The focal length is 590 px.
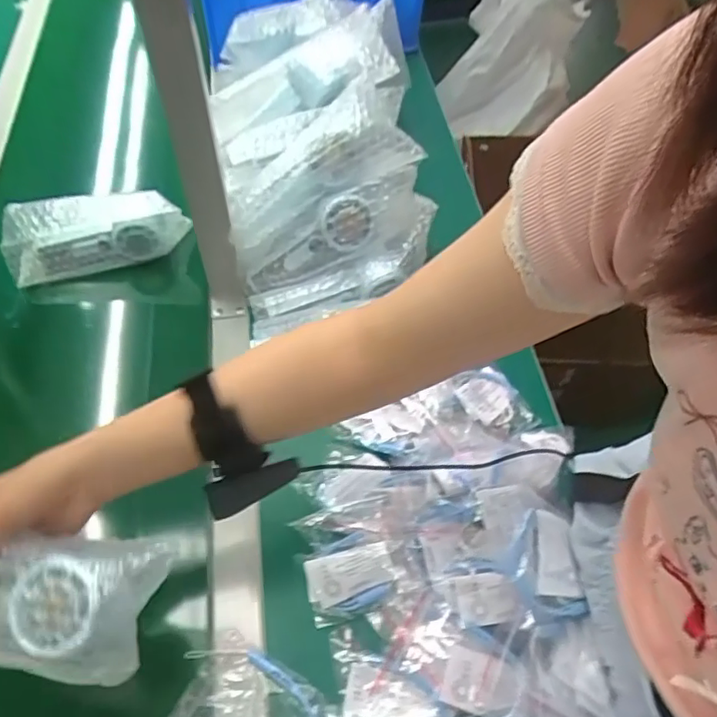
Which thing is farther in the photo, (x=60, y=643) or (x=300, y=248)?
(x=300, y=248)

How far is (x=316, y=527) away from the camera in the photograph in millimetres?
495

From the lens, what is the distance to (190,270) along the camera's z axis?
80.1 centimetres

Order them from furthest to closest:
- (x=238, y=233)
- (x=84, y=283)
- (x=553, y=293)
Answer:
(x=84, y=283)
(x=238, y=233)
(x=553, y=293)

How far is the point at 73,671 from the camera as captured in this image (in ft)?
1.044

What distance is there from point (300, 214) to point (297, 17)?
0.362 metres

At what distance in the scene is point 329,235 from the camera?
0.621 m

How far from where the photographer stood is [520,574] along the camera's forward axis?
46.3cm

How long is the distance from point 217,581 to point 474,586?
0.912 feet

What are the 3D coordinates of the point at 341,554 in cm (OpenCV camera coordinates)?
(-1.5, 16.4, 48.0)

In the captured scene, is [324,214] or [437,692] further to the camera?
[324,214]

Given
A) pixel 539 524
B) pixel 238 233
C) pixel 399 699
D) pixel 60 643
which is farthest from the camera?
pixel 238 233

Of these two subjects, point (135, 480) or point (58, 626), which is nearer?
point (58, 626)

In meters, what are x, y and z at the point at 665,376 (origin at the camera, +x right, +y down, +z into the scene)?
(0.114, 0.008, 0.233)

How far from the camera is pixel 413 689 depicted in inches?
16.85

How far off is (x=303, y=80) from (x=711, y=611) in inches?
24.79

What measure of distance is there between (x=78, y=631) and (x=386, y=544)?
0.786ft

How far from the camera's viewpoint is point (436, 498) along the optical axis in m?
0.504

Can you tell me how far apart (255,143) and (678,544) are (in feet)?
1.762

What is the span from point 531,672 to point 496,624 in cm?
4.0

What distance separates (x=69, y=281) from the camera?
2.266 feet

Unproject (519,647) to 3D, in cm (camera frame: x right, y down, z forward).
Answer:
(12.1, 21.9, 44.2)

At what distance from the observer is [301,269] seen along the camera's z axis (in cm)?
63.2
